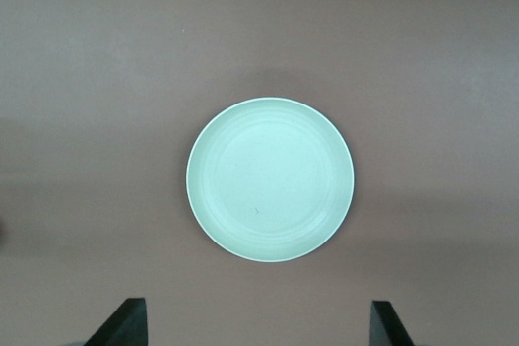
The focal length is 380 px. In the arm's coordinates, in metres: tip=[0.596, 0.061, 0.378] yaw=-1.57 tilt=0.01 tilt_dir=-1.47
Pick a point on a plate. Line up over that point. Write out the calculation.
Plate: at (270, 173)
Where the gripper would land: (272, 182)
Error right in the image ≈ -0.003 m
Error up in the image ≈ 0.013 m
Image right, in the arm's axes = (cos(yaw), sin(yaw)) = (cos(-1.57), sin(-1.57)) = (0.001, -1.000)
Image up, in the arm's axes = (-sin(yaw), cos(yaw)) = (1.000, 0.001)
Move = error right * image right + error up * image up = -0.003 * (0.001, -1.000) + 0.013 * (1.000, 0.001) = (0.013, 0.003) m
New position = tip + move = (0.596, 0.061) + (0.013, 0.003) = (0.609, 0.064) m
Length of the move = sqrt(0.013^2 + 0.003^2) = 0.013 m
Lined up already (within 0.02 m)? 0.013 < 0.02, so yes
